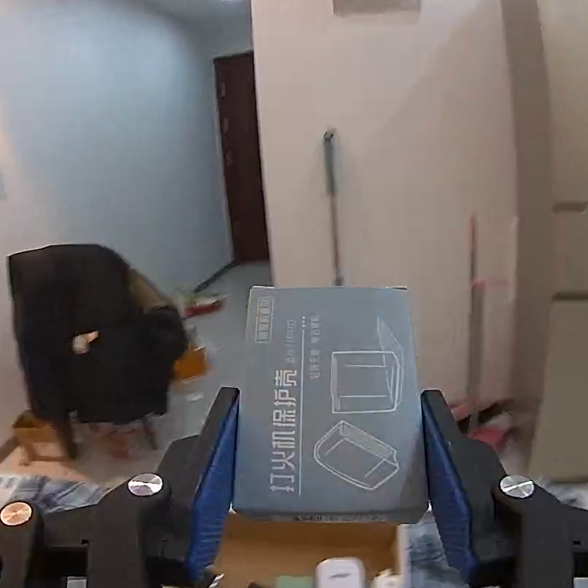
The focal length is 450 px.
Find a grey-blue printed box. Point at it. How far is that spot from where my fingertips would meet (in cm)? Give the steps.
Where the fingertips would meet: pixel (328, 407), depth ≈ 12.9 cm
Grey-blue printed box: pixel (331, 402), depth ≈ 11.3 cm
Forward = object depth - fingertip depth = 11.3 - 12.9 = -1.6 cm
Right of the fingertips ≈ 0.0 cm
Down from the fingertips ≈ -0.6 cm
Distance = √(forward² + right² + down²) = √((-1.6)² + 0.0² + (-0.6)²) = 1.7 cm
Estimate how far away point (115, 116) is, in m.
2.62
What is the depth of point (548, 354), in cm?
119.9
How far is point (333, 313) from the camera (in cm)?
12.9
